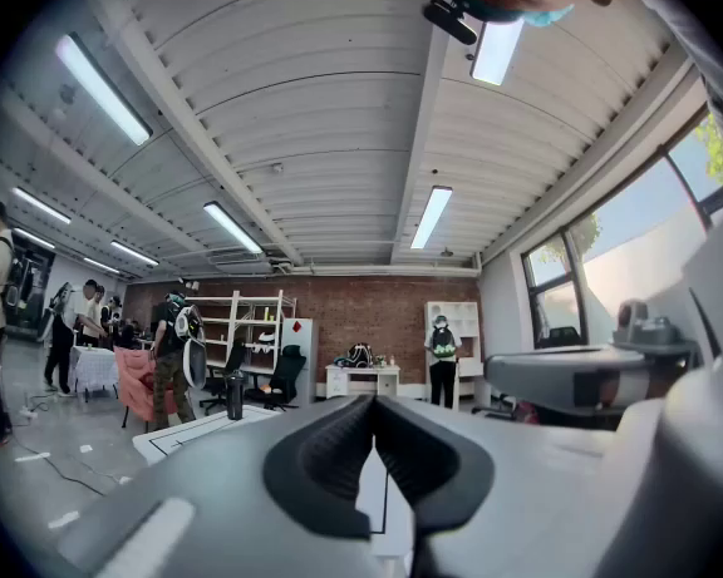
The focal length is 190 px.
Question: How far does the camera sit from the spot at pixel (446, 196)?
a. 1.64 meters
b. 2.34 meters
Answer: a

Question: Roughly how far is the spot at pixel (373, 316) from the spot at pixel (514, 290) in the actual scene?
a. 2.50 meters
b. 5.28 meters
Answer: a

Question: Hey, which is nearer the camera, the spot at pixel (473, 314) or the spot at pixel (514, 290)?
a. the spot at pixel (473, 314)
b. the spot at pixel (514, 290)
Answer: b

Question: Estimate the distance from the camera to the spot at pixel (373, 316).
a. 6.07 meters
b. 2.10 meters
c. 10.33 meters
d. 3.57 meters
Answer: d

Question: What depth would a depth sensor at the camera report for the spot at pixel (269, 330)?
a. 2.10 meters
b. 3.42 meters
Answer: b

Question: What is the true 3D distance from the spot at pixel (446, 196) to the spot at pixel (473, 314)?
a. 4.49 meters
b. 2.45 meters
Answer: b

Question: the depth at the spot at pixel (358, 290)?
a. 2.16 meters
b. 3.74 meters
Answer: b

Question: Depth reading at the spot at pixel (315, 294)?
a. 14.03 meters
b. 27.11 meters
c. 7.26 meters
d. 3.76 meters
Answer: d

